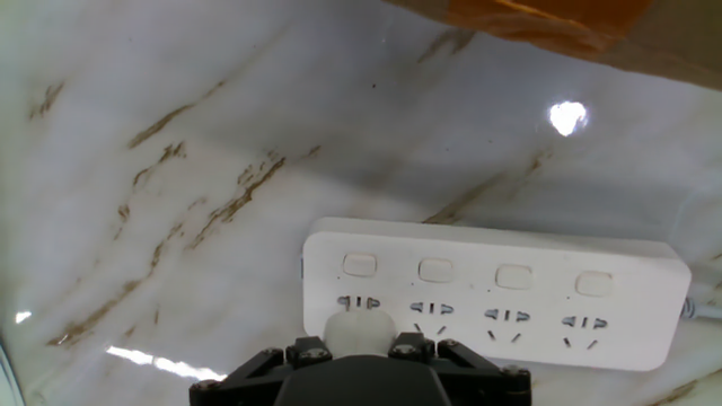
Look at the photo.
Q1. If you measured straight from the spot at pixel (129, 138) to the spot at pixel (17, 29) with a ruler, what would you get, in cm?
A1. 8cm.

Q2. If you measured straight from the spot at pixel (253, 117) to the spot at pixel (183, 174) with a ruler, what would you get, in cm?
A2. 6cm.

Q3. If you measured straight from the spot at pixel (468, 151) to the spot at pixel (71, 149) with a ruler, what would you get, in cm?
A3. 24cm.

